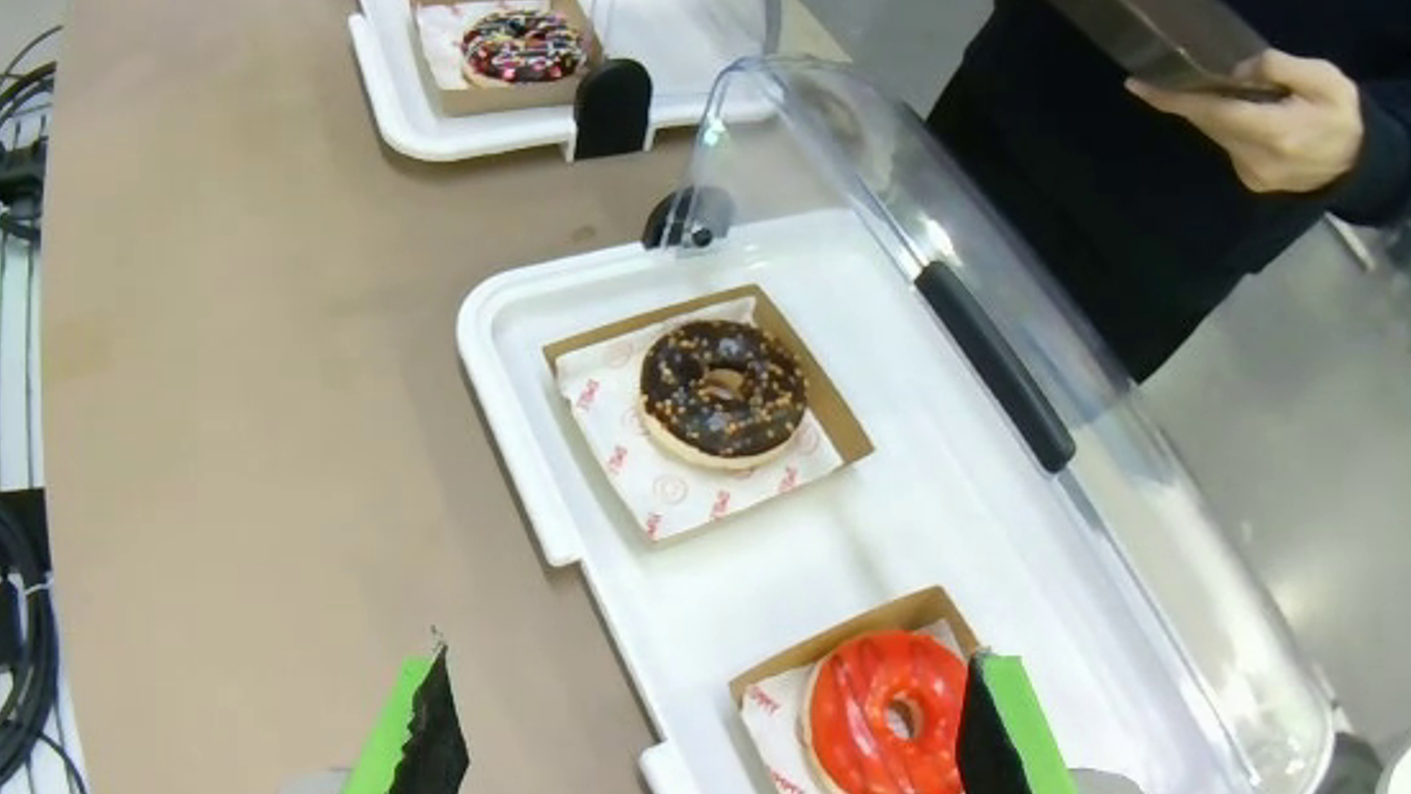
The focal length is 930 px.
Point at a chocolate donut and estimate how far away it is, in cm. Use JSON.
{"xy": [725, 393], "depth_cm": 50.5}
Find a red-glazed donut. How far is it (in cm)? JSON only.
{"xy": [902, 674], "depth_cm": 42.5}
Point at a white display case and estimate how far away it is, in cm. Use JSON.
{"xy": [1043, 546], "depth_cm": 52.1}
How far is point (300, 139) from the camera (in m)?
0.59
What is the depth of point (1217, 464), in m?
1.82
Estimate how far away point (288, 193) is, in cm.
56.1
